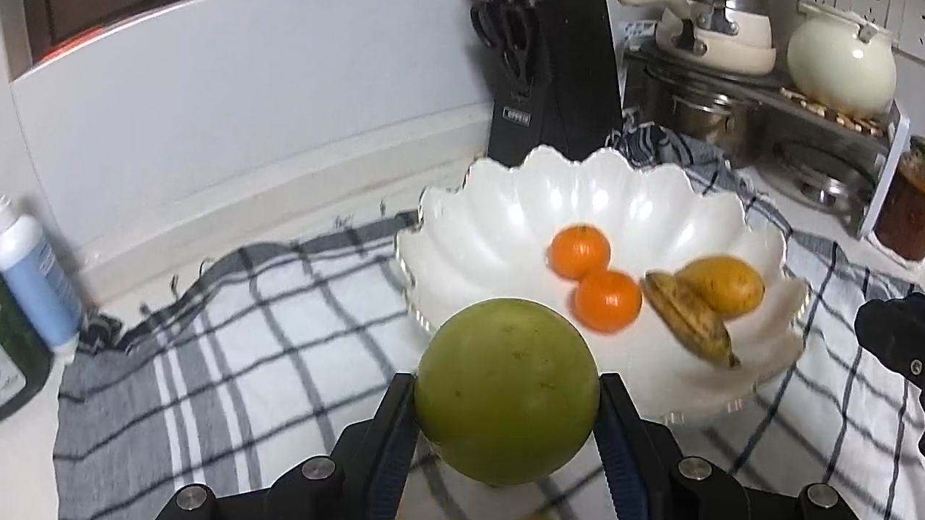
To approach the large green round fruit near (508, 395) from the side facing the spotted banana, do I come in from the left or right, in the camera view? right
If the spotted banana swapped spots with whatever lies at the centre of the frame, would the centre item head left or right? right
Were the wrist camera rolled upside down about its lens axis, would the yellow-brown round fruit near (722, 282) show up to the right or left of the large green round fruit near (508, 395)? left
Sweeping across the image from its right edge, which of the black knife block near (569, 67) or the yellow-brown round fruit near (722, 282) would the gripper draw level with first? the yellow-brown round fruit
